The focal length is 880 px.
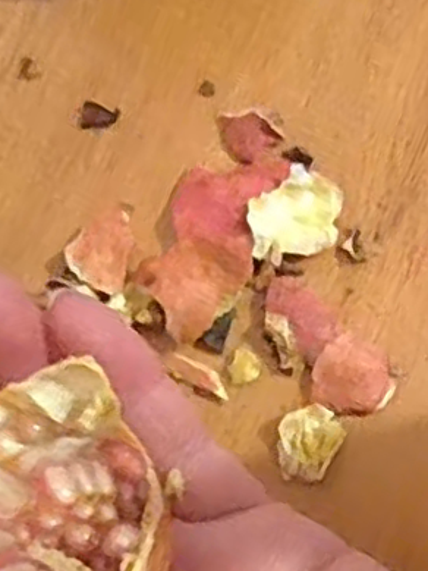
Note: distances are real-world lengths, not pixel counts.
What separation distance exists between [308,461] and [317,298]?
4.1 centimetres

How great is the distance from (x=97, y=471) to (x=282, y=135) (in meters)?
0.121

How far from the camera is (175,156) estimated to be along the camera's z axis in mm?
239

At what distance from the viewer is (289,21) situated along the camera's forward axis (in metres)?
0.247

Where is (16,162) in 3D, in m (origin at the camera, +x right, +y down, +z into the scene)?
(-0.052, -0.032, 0.238)

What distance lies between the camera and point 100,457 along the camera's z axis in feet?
0.472

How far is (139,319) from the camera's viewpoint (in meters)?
0.219

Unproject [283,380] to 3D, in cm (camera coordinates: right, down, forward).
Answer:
(1.7, 2.4, 21.7)

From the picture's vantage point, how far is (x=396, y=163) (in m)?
0.236

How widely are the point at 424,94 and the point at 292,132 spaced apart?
0.039 meters

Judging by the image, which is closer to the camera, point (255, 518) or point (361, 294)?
point (255, 518)

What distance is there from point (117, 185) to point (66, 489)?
0.116 metres

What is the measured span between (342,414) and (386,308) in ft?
0.099

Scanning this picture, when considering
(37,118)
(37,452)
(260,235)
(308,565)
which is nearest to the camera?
(37,452)

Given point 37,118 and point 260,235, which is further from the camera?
point 37,118

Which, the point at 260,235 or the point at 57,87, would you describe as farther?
the point at 57,87

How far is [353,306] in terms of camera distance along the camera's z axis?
0.729 feet

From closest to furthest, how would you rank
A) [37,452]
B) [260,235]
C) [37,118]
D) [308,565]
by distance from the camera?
[37,452]
[308,565]
[260,235]
[37,118]

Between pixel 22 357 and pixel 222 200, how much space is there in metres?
0.080

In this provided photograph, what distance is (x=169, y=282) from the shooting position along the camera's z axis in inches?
8.52

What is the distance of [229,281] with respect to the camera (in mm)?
216

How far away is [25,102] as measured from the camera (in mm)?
244

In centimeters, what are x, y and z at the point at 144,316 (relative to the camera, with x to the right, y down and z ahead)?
(-1.7, 0.8, 21.9)
